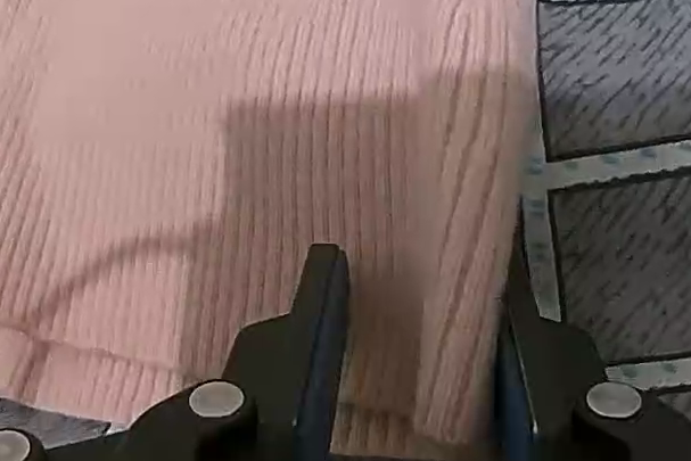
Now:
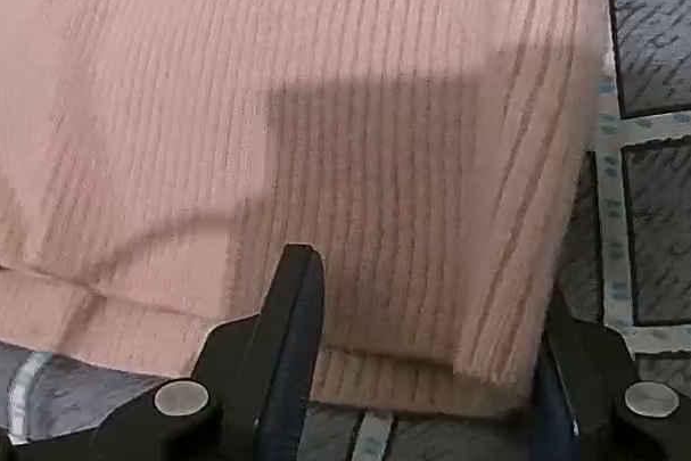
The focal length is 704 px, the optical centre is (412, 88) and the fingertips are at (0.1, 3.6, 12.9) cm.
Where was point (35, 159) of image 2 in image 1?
out of view
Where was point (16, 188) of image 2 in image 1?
out of view
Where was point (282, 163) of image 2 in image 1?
[213, 212]
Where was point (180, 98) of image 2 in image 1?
[117, 142]
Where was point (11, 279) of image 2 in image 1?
out of view
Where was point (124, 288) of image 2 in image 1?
[63, 333]
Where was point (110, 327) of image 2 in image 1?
[51, 371]
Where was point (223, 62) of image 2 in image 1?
[158, 105]
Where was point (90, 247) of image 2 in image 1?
[30, 291]
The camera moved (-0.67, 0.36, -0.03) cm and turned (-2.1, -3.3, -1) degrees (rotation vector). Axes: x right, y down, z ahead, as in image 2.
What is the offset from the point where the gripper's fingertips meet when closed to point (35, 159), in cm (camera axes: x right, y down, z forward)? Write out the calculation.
Same point in image 1: out of view, so can't triangulate
Depth by eye ≈ 15.8 cm
Right of the camera ≈ -9.5 cm
Down from the camera ≈ 1.8 cm
Offset = (right, down, depth) − fingertips = (-9.5, 1.8, 15.8) − (0.1, 3.6, 12.9) = (-9.6, -1.8, 2.9) cm
Between the fingers? no
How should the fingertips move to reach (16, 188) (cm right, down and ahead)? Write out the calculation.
Same point in image 1: out of view, so can't triangulate
Depth by eye ≈ 15.9 cm
Right of the camera ≈ -10.2 cm
Down from the camera ≈ 2.6 cm
Offset = (right, down, depth) − fingertips = (-10.2, 2.6, 15.9) − (0.1, 3.6, 12.9) = (-10.3, -1.0, 3.0) cm
Between the fingers? no
